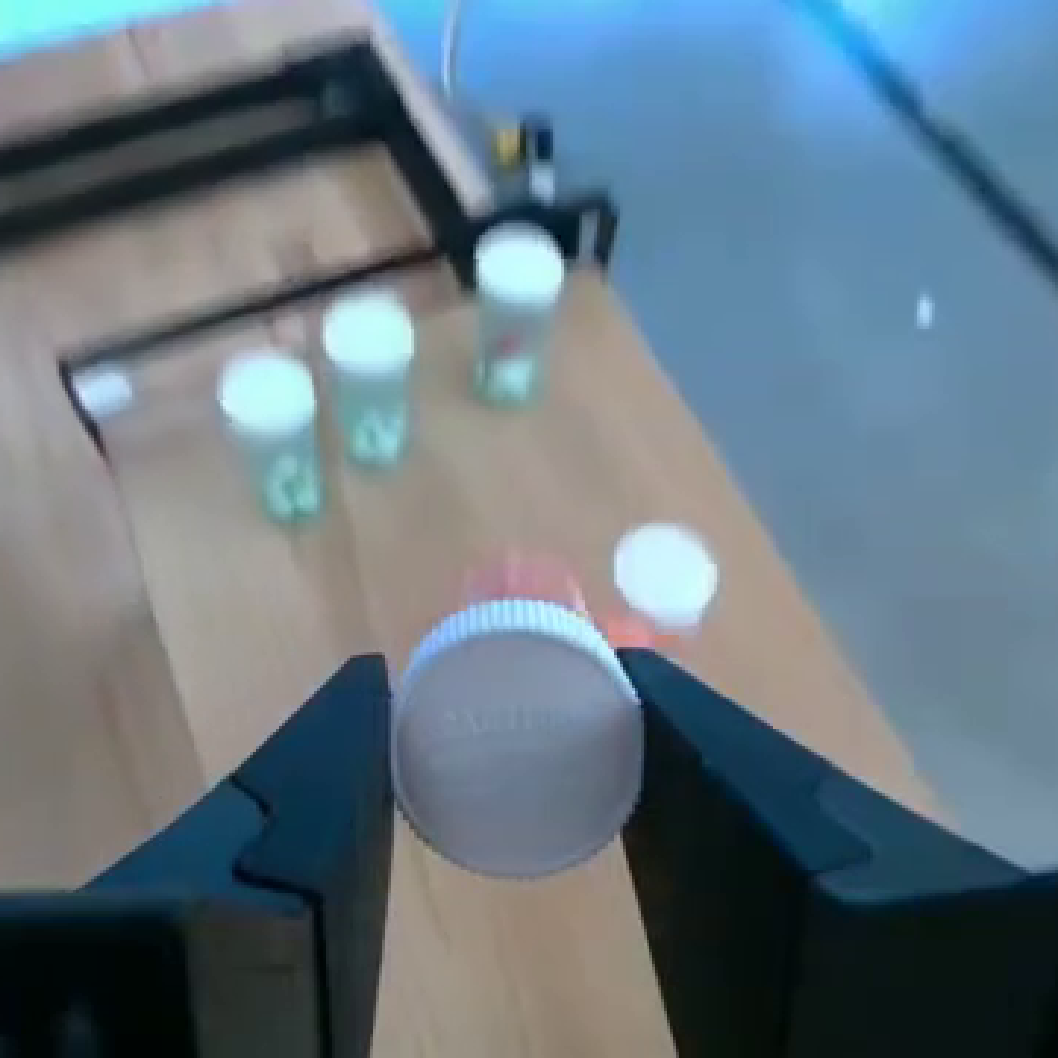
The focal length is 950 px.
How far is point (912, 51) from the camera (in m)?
2.00
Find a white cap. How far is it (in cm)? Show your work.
Location: (518, 730)
Opposite edges: (517, 601), (517, 874)
Size in the image = 874 - 601 = 273 px
True size ≈ 2.7 cm
Distance = focal length × true size / size in the image = 950 × 2.7 / 273 = 9.4 cm
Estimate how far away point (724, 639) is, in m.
0.30
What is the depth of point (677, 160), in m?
1.85
